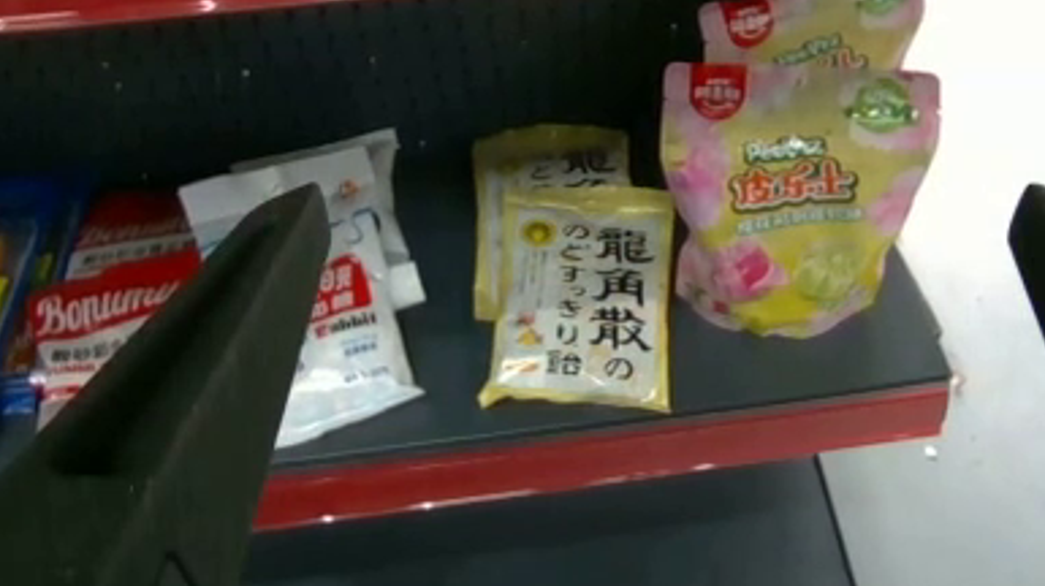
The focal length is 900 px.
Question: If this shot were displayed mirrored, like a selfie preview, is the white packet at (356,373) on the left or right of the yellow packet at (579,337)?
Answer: right

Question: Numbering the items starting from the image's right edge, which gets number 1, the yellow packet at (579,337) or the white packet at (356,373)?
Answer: the yellow packet

